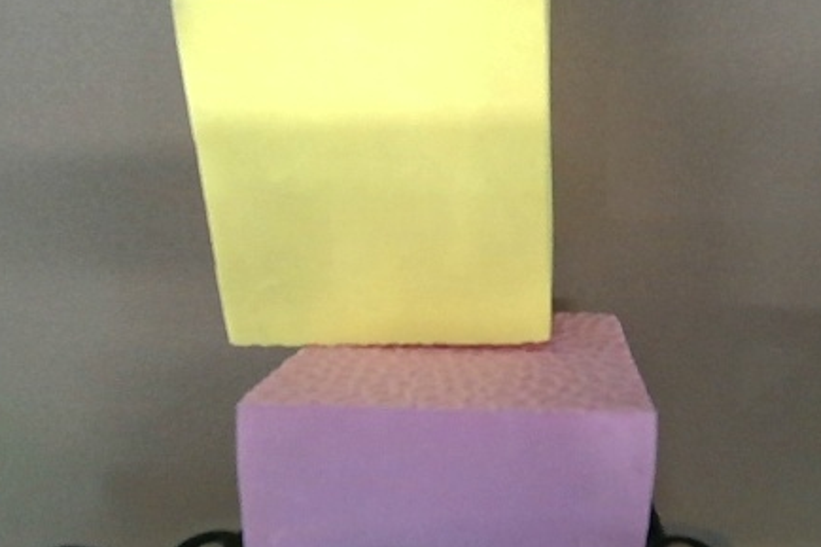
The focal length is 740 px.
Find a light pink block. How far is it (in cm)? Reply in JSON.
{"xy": [447, 502], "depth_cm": 10.3}
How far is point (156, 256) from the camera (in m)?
0.19
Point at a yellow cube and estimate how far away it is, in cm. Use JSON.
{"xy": [371, 110], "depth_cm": 12.2}
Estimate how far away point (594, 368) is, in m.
0.12
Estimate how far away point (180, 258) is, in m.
0.19
